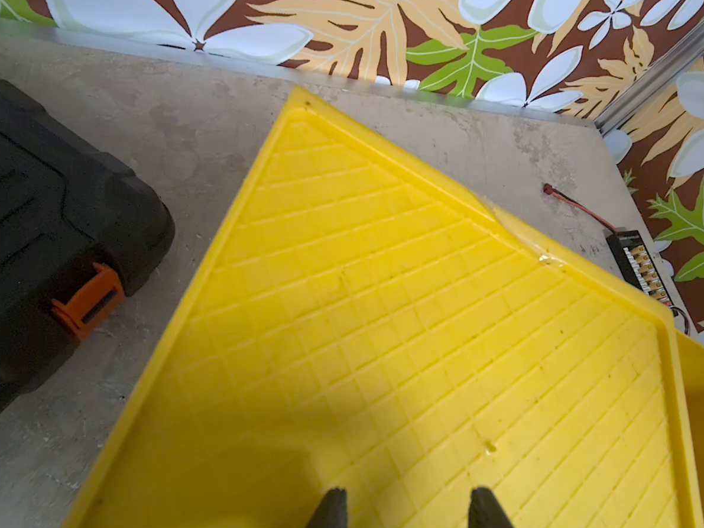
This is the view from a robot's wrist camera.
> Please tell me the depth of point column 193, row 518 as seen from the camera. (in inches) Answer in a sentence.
From the look of it, point column 193, row 518 is 3.4 inches from the camera.
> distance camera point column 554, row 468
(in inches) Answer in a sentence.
The photo places point column 554, row 468 at a depth of 4.8 inches.
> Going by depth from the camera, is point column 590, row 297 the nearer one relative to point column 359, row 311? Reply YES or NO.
NO
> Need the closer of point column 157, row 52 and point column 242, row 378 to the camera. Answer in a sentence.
Measured from the camera, the closer of point column 157, row 52 and point column 242, row 378 is point column 242, row 378.
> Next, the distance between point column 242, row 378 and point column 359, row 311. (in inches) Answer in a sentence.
As the crow flies, point column 242, row 378 to point column 359, row 311 is 1.5 inches.
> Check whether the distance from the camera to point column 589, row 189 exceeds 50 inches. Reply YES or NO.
NO
